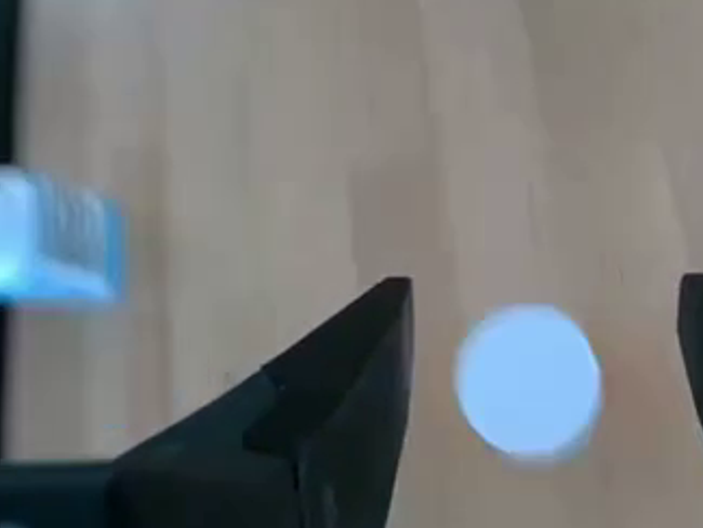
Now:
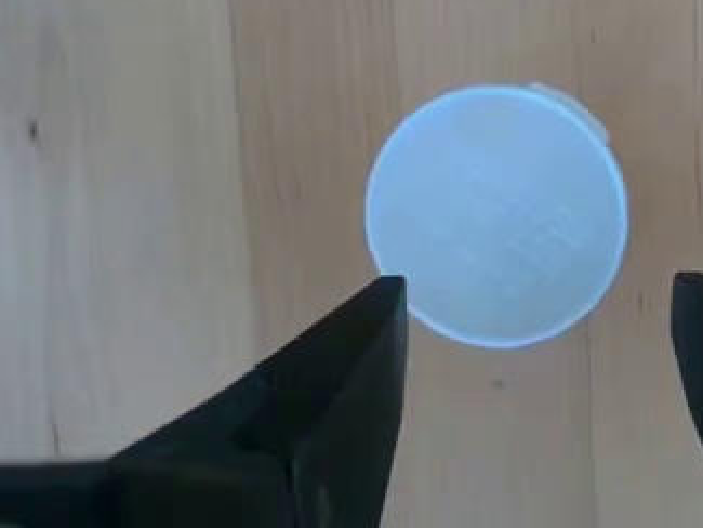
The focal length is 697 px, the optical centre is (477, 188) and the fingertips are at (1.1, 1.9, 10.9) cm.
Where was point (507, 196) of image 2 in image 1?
[530, 372]
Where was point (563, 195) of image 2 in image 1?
[559, 369]
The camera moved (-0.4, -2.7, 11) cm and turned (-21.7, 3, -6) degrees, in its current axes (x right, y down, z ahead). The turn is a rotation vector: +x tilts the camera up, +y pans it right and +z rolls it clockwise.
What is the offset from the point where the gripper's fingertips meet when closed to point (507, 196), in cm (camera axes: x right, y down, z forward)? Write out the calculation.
Same point in image 1: (530, 372)
Lens distortion: small
Corrected for the turn = (530, 372) rotated by (21.7, -3, 6) degrees = (487, 106)
Parallax in y = 106 - 196 = -90 px
Pixels from centre = 106 - 188 = -82 px
Depth = (focal length × move down - pixels from centre × move ahead) / parallax = (697 × (-2.7) - (-82) × 11) / (-90) = (-1881.9 - (-902)) / (-90) = -979.9 / (-90) = 10.9 cm
Right of the camera = (x - centre x) × depth / focal length = (507 - 477) × 10.9 / 697 = 0.5 cm
Down from the camera = (y - centre y) × depth / focal length = (196 - 188) × 10.9 / 697 = 0.1 cm
From the fingertips = (right, down, depth) - fingertips = (0.5, 0.1, 10.9) - (1.1, 1.9, 10.9) = (-0.6, -1.8, 0.0) cm
Would the fingertips close on that exact spot? maybe
